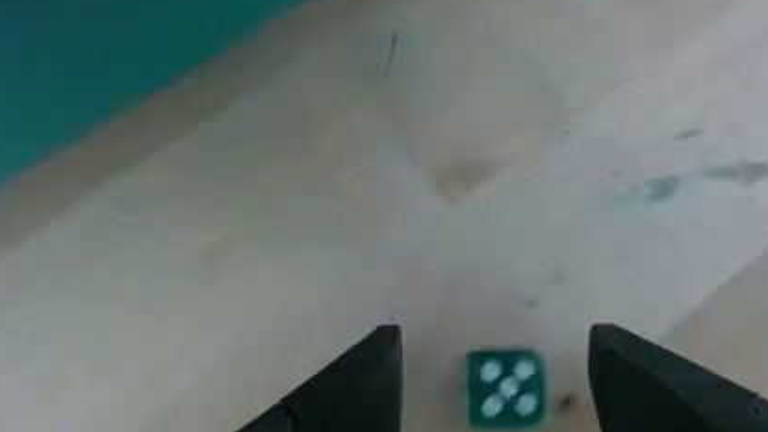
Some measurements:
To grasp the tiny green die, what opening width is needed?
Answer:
about 1.5cm
